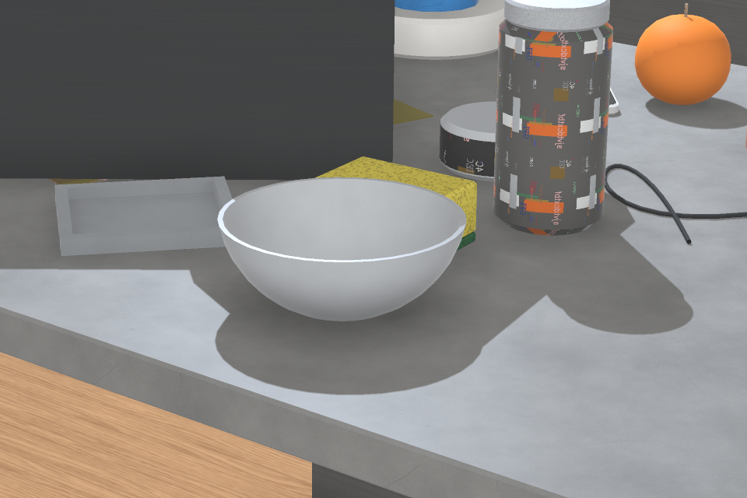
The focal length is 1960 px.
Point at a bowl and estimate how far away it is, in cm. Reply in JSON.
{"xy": [341, 234], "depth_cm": 119.0}
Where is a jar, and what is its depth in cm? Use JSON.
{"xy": [552, 114], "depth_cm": 121.7}
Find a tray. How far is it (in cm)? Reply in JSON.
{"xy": [140, 215], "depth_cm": 127.1}
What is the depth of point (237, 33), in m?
1.309
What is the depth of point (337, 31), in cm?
131.0
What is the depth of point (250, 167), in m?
1.343
